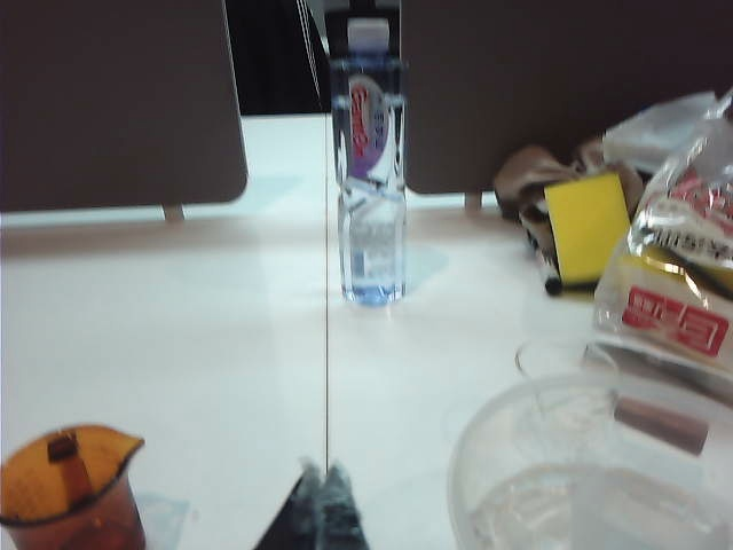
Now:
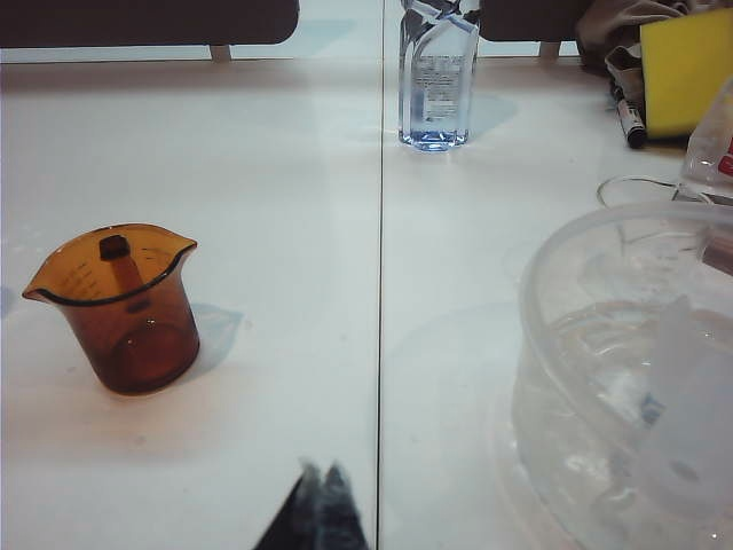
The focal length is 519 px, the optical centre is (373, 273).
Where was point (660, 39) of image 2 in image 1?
[561, 201]
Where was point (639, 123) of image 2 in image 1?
[554, 272]
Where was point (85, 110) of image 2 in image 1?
[36, 279]
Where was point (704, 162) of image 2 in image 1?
[610, 315]
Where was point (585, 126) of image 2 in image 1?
[509, 274]
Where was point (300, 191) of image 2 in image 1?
[249, 356]
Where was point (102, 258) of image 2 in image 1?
[50, 460]
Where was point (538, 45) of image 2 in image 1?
[463, 196]
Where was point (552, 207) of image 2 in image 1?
[484, 360]
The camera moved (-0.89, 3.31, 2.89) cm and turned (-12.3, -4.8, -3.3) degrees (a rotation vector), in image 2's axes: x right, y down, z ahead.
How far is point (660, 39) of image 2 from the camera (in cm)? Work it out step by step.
In image 1: (561, 201)
Lens distortion: small
With the camera's turn undone = (561, 201) rotated by (12.3, 4.8, 3.3) degrees = (632, 91)
Disparity in y = 91 - 39 = 52 px
Pixels from centre = 91 - 273 = -182 px
Depth = (focal length × move down - pixels from centre × move ahead) / disparity = (519 × 3.31 - (-182) × 2.89) / 52 = (1717.89 - (-525.98)) / 52 = 2243.87 / 52 = 43.2 cm
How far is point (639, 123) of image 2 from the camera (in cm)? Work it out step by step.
In image 1: (554, 272)
Lens distortion: small
With the camera's turn undone = (554, 272) rotated by (12.3, 4.8, 3.3) degrees = (612, 169)
Disparity in y = 169 - 123 = 46 px
Pixels from centre = 169 - 273 = -104 px
Depth = (focal length × move down - pixels from centre × move ahead) / disparity = (519 × 3.31 - (-104) × 2.89) / 46 = (1717.89 - (-300.56)) / 46 = 2018.45 / 46 = 43.9 cm
